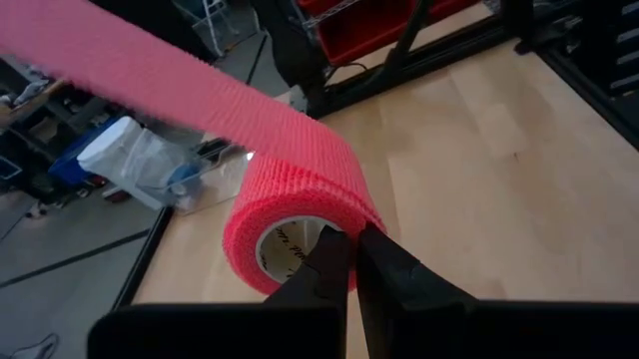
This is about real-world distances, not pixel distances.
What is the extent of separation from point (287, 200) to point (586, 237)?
32.3 cm

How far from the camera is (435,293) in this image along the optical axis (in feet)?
0.200

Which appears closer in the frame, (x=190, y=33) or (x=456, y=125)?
(x=456, y=125)

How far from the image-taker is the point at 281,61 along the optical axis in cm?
56.4

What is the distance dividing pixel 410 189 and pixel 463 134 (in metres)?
0.112

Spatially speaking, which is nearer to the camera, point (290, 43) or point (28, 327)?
point (290, 43)

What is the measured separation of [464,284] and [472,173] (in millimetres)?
146

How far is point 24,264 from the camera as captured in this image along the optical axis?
2.965 metres

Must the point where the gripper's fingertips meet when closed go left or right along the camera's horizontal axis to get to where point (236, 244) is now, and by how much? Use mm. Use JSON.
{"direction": "left", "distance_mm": 37}

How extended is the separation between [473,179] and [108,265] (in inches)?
101.50

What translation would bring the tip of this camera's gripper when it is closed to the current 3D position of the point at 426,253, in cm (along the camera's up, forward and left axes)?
(-6.0, 24.5, -10.6)

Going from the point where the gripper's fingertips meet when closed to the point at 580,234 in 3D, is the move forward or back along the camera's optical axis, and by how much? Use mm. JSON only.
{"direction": "forward", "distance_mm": 186}

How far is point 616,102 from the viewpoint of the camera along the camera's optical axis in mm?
364

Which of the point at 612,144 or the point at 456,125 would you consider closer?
the point at 612,144

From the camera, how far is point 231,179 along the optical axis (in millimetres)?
659

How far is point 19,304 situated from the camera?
8.131ft

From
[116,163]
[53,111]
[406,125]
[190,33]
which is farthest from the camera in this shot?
[190,33]

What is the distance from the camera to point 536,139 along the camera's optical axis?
38.5cm

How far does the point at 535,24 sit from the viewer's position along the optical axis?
506mm

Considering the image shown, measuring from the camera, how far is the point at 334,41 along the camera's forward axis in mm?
1856

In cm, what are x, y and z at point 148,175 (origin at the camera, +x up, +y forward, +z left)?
(1.4, 62.0, 33.4)

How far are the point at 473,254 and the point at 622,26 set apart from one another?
475 mm

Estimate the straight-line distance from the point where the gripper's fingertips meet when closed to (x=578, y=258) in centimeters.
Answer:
28.3

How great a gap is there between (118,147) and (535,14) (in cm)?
235.2

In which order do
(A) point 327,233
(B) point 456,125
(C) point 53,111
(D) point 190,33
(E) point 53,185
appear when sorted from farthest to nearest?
(D) point 190,33, (E) point 53,185, (C) point 53,111, (B) point 456,125, (A) point 327,233

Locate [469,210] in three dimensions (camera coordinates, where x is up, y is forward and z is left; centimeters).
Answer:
(-3.2, 36.4, -16.7)

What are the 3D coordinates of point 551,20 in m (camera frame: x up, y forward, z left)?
(0.255, 0.503, -0.362)
